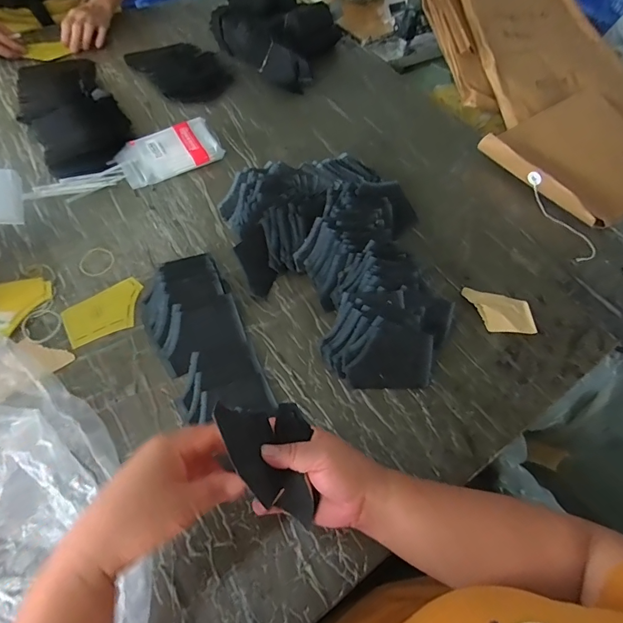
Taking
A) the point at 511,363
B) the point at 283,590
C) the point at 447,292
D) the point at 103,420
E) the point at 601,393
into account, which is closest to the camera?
the point at 283,590

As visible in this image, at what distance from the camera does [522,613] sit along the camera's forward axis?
265mm

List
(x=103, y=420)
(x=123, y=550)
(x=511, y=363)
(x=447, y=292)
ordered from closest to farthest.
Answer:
(x=123, y=550) → (x=103, y=420) → (x=511, y=363) → (x=447, y=292)

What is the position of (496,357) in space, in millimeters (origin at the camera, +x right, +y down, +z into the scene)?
(244, 58, 526)

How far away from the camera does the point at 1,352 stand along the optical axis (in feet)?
1.423

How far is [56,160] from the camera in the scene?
25.62 inches

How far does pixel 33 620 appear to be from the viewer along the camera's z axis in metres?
0.249

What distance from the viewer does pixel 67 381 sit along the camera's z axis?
0.490m

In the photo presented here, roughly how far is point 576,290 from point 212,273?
53.3 centimetres

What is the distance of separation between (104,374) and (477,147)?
0.707m

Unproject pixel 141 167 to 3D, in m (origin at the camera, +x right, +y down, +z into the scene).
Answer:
(-0.286, -0.245, 0.658)

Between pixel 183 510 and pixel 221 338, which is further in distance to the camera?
pixel 221 338

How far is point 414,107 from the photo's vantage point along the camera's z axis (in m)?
0.786

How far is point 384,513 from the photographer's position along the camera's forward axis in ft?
1.166

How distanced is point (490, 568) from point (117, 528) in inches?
11.07

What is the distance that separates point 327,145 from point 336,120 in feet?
0.278

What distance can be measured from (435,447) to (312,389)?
0.514 ft

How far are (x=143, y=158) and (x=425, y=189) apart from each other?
487mm

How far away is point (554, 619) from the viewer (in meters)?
0.256

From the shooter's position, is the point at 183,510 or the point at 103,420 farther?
the point at 103,420

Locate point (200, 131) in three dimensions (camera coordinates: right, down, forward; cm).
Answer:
(-19.7, -32.2, 69.0)

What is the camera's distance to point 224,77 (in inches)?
32.43

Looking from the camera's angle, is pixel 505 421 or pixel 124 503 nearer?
pixel 124 503
